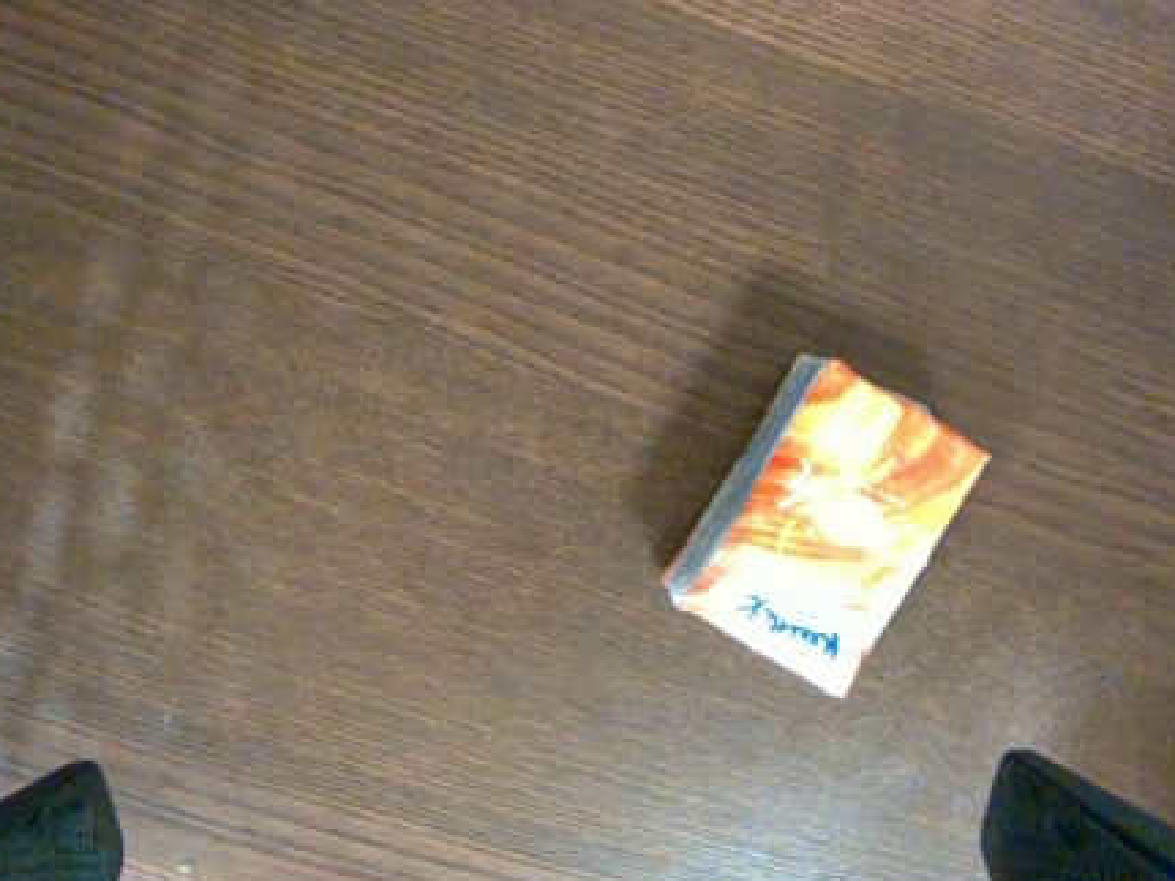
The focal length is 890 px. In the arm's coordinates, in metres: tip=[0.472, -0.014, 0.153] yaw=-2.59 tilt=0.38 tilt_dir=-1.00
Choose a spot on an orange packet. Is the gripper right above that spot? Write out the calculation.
Orange packet: pixel (802, 560)
Spot straight below the gripper: (558, 568)
Error right in the picture: about 0.061 m
Error up in the picture: about 0.008 m
Picture right, in the arm's axes = (cos(yaw), sin(yaw)) = (cos(-2.59), sin(-2.59)) = (-0.852, -0.524)
Picture up, in the arm's axes = (-sin(yaw), cos(yaw)) = (0.524, -0.852)
Move = error right * picture right + error up * picture up = 0.061 * (-0.852, -0.524) + 0.008 * (0.524, -0.852) = (-0.048, -0.039) m
New position = tip + move = (0.472, -0.014) + (-0.048, -0.039) = (0.424, -0.053) m
Distance to move = sqrt((-0.048)^2 + (-0.039)^2) = 0.062 m
Lined up (within 0.02 m)? 0.062 >= 0.02, so no
